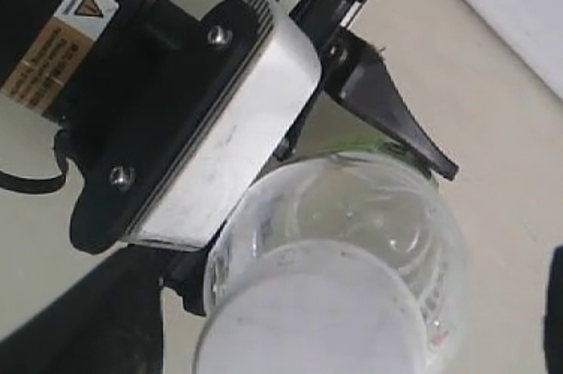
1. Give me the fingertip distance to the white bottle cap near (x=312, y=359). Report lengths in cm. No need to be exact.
approx. 1 centimeter
